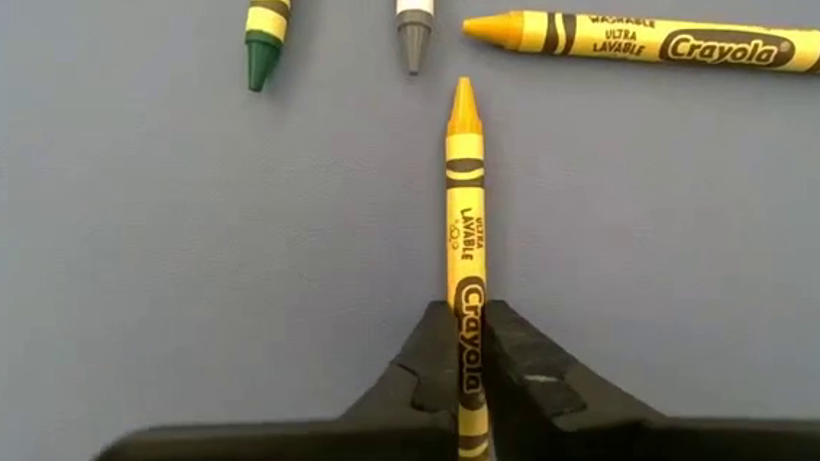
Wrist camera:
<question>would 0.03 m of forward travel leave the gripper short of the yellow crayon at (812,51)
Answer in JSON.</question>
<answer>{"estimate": false}</answer>
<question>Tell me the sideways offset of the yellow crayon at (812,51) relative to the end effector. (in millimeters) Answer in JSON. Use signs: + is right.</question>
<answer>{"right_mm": 73}</answer>
